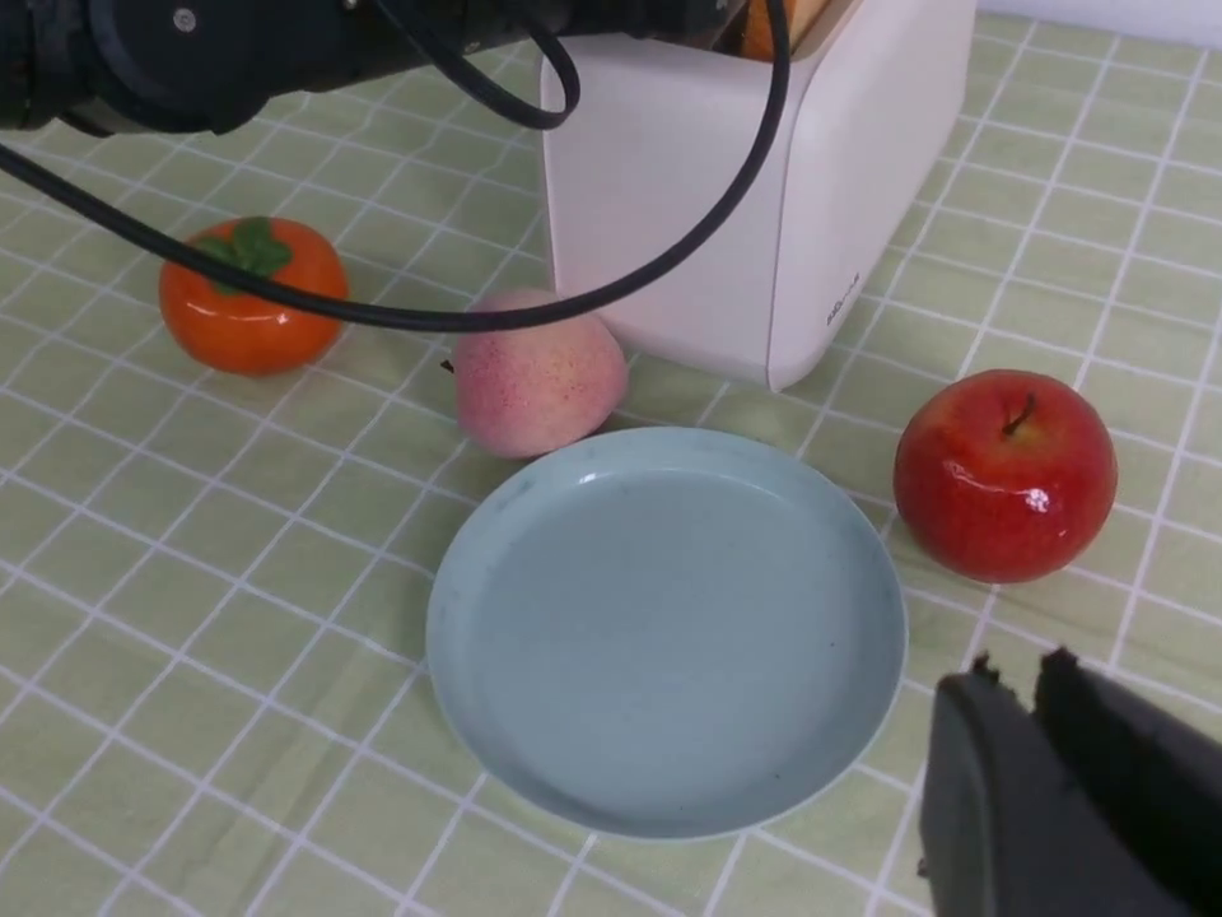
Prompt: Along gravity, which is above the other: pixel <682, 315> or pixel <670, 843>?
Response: pixel <682, 315>

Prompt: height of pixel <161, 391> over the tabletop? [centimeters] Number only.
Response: 0.0

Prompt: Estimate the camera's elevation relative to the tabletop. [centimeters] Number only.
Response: 40.5

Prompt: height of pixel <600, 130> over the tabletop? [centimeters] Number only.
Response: 14.1

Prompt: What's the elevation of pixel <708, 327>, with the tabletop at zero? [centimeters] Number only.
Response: 5.5

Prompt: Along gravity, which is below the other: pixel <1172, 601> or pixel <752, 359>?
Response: pixel <1172, 601>

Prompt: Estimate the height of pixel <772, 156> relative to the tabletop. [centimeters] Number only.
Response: 14.6

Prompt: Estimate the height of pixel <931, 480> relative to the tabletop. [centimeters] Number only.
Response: 5.5

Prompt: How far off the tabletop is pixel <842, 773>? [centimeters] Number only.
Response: 1.9

